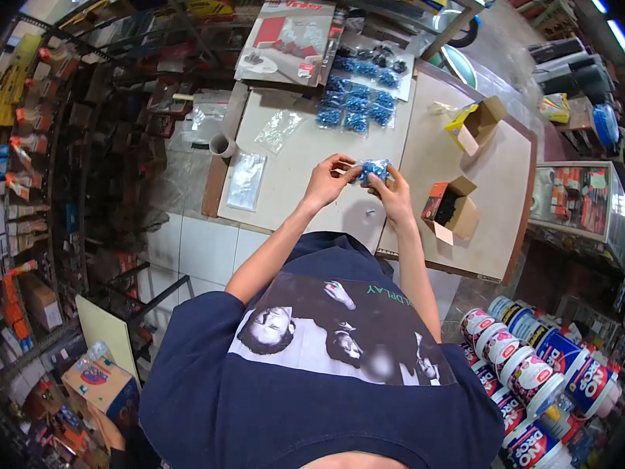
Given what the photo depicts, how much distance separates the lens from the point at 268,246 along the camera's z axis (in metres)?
0.411

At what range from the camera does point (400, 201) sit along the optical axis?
1.449ft

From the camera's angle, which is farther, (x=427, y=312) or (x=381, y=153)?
(x=381, y=153)

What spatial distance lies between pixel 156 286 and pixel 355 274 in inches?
66.09

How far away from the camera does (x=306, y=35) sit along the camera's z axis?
0.470m

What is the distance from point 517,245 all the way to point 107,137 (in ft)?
7.837

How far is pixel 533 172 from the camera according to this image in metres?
0.658

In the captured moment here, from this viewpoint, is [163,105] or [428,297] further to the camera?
[163,105]

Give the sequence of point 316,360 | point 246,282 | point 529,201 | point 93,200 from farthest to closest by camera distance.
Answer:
point 93,200, point 529,201, point 246,282, point 316,360

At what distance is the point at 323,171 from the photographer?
0.456 m

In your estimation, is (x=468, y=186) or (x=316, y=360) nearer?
(x=316, y=360)

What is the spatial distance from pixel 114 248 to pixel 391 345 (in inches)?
68.31

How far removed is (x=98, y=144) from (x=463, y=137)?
6.603 feet

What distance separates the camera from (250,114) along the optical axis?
1.971 ft

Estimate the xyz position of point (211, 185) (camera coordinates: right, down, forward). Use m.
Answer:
(-0.289, -0.140, 0.635)

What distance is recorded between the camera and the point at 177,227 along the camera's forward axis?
142.4 cm

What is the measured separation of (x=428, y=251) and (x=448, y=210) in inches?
5.83

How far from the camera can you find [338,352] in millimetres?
216

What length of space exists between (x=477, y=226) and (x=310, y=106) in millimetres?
663

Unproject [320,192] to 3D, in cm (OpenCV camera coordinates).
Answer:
(1.4, -7.6, 43.4)

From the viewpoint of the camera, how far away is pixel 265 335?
0.225 m

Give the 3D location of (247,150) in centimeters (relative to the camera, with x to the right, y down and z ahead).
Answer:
(-17.8, -22.9, 61.6)

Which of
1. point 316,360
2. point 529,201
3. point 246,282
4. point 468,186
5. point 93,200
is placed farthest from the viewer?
point 93,200
